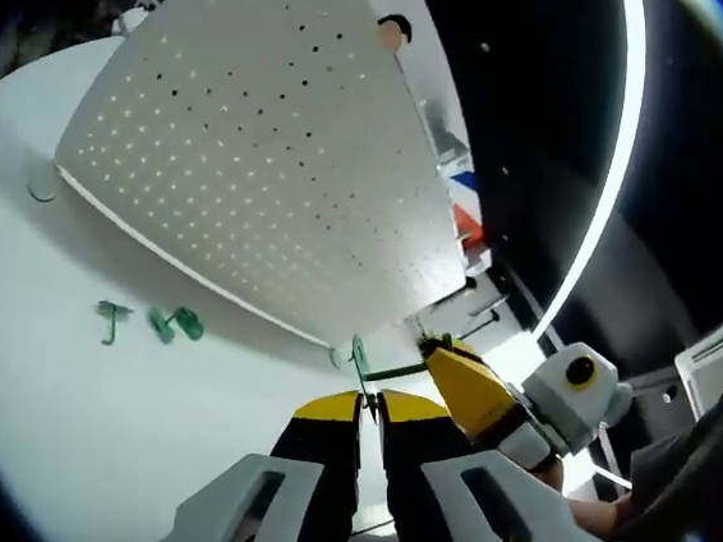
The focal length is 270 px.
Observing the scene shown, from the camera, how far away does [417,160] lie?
0.32 metres

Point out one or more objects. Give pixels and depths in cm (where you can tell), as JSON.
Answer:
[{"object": "white perforated mounting plate", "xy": [273, 143], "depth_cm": 24.9}, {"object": "white counter", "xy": [44, 373]}, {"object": "thin green hook assembly", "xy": [360, 363]}]

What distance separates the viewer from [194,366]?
0.27 metres

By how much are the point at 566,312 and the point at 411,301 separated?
4315mm

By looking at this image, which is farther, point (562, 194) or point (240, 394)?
point (562, 194)

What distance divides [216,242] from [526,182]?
3.37 m

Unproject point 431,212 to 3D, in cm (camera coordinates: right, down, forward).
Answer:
(10.7, -8.9, 40.1)

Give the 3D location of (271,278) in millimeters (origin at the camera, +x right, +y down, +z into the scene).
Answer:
(-140, 11, 406)

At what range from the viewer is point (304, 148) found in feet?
0.87

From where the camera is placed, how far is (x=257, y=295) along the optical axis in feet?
1.40

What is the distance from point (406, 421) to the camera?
0.08 meters

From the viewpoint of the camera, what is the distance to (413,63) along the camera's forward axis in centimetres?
218.0

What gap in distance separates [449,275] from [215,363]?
480 millimetres

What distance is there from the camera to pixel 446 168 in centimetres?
279.7

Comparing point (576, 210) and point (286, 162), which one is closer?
point (286, 162)

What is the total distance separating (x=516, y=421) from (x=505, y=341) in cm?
584.3

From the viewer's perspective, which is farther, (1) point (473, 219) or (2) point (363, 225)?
(1) point (473, 219)

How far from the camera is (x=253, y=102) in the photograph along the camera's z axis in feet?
0.68
